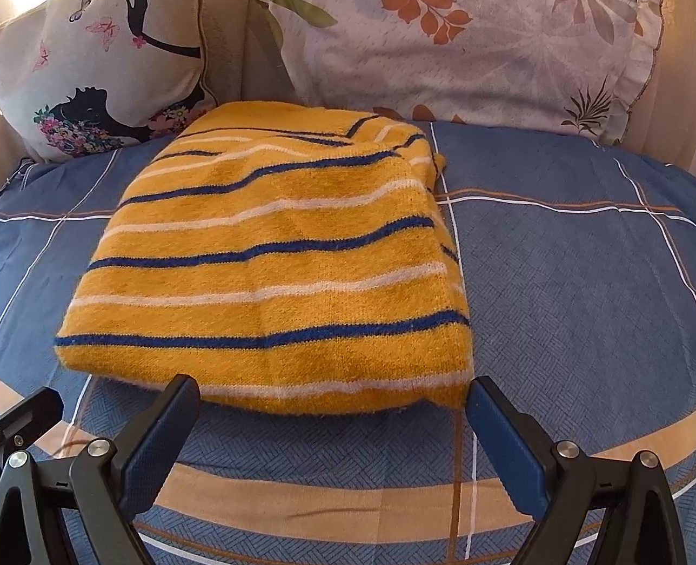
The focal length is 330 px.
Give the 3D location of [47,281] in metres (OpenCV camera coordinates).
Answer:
(-0.278, -0.001, 0.214)

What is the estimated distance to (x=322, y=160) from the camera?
0.507 ft

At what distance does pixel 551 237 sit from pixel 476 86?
0.635 feet

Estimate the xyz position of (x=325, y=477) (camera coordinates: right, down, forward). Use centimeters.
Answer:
(-0.9, 8.4, 12.6)

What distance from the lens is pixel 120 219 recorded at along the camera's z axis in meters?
0.155

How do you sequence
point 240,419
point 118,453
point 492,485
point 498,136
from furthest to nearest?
point 498,136
point 240,419
point 492,485
point 118,453

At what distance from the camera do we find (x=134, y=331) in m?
0.129

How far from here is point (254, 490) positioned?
12.2cm

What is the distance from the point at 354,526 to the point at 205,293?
0.122 m

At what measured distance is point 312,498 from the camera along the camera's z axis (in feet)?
0.394

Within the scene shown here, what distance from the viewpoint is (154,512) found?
4.33 inches

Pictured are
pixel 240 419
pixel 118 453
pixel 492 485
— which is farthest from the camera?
pixel 240 419

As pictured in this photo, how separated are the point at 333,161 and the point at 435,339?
0.096m

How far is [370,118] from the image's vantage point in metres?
0.224

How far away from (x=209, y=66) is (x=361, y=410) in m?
0.425

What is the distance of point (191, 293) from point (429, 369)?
10.8 centimetres

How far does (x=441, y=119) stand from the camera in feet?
1.102

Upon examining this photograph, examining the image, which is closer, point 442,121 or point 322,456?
point 322,456

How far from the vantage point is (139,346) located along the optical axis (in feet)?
0.416

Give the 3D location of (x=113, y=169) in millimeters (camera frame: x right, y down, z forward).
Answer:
(-292, -142, 323)

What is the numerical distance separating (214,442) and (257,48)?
41.9 cm

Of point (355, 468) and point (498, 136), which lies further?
point (498, 136)
